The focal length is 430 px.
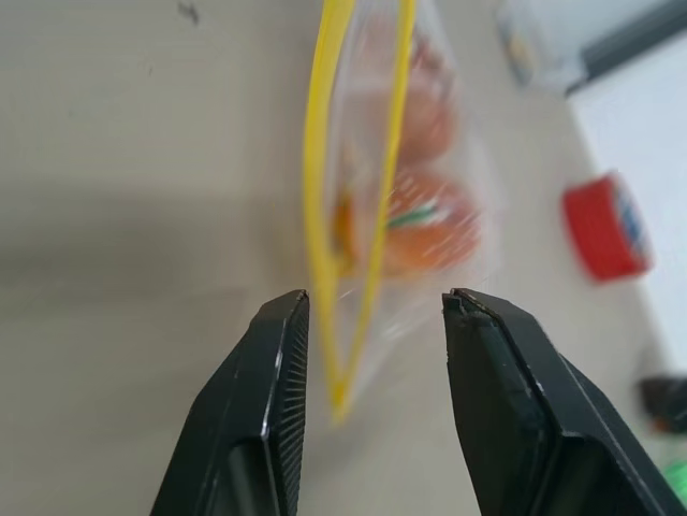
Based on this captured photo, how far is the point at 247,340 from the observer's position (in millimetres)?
73

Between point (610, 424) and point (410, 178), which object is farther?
point (410, 178)

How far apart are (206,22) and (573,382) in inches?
6.87

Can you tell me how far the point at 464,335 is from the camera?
8.2 cm

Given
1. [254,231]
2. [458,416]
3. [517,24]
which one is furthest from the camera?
[517,24]

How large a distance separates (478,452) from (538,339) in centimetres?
2.2

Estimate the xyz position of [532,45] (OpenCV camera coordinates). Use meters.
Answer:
(0.212, -0.235, 0.456)

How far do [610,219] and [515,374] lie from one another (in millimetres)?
429

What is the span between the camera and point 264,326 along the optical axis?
0.076 m

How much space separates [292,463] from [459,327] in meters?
0.041

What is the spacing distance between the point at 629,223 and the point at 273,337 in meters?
0.474

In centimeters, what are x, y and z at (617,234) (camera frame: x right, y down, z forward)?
(27.2, -2.5, 40.8)

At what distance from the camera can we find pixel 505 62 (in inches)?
17.81

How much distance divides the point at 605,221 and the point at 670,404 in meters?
0.192

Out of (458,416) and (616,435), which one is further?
(458,416)

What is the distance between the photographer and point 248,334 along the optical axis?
0.074 metres

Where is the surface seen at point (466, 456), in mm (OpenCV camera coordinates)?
(24, 37, 79)

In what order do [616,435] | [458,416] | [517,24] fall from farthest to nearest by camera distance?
[517,24]
[458,416]
[616,435]

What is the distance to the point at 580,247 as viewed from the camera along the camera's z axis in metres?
0.430

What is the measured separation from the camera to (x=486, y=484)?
7.0cm

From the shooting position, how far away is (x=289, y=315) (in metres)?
0.080

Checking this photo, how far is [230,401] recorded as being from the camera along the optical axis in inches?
2.45
